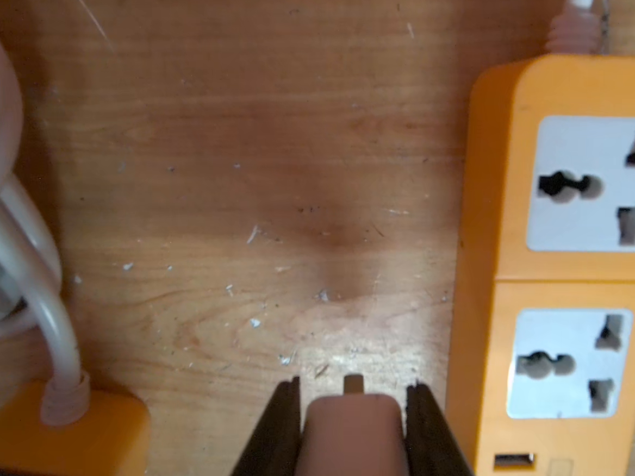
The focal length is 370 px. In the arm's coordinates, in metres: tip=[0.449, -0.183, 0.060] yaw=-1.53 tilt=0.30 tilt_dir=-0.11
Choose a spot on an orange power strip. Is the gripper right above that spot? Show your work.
Orange power strip: pixel (573, 246)
Going straight down, the gripper lands at: (343, 318)
Gap right in the image ~ 0.062 m
Gap up in the image ~ 0.035 m
Image right, in the arm's axes = (cos(yaw), sin(yaw)) = (cos(-1.53), sin(-1.53)) = (0.041, -0.999)
Image up, in the arm's axes = (-sin(yaw), cos(yaw)) = (0.999, 0.041)
Move = gap right * image right + gap up * image up = 0.062 * (0.041, -0.999) + 0.035 * (0.999, 0.041) = (0.038, -0.061) m
Goal = tip + move = (0.449, -0.183) + (0.038, -0.061) = (0.487, -0.244) m
Length of the move = sqrt(0.038**2 + (-0.061)**2) = 0.072 m
Lined up (within 0.02 m)? 0.072 >= 0.02, so no
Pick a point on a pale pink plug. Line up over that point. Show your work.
Pale pink plug: pixel (354, 449)
Going straight down, the gripper lands at: (343, 318)
Gap right in the image ~ -0.001 m
Gap up in the image ~ 0.007 m (measured in the arm's xy plane; from this camera angle, the point appears below the landing spot)
Image right, in the arm's axes = (cos(yaw), sin(yaw)) = (cos(-1.53), sin(-1.53)) = (0.041, -0.999)
Image up, in the arm's axes = (-sin(yaw), cos(yaw)) = (0.999, 0.041)
Move = gap right * image right + gap up * image up = -0.001 * (0.041, -0.999) + 0.007 * (0.999, 0.041) = (0.007, 0.001) m
Goal = tip + move = (0.449, -0.183) + (0.007, 0.001) = (0.456, -0.182) m
Length of the move = sqrt(0.007**2 + 0.001**2) = 0.007 m
Already lined up (within 0.02 m)? 0.007 < 0.02, so yes
